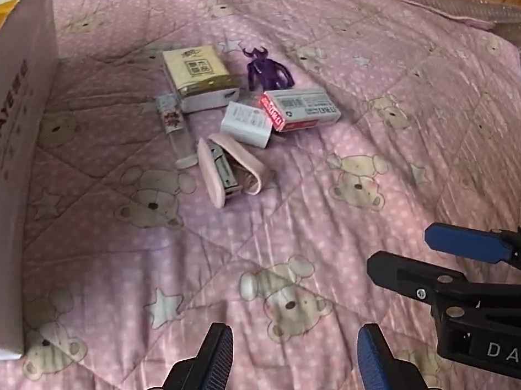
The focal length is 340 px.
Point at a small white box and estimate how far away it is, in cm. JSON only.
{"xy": [248, 124], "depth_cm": 27.0}
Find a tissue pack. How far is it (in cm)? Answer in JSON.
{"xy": [197, 71], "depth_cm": 27.2}
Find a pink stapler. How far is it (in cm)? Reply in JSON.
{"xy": [221, 173], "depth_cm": 24.7}
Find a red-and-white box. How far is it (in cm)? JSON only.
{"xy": [301, 110], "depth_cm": 27.6}
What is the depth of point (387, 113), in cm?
35.7
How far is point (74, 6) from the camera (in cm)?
30.6
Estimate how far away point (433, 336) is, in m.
0.259
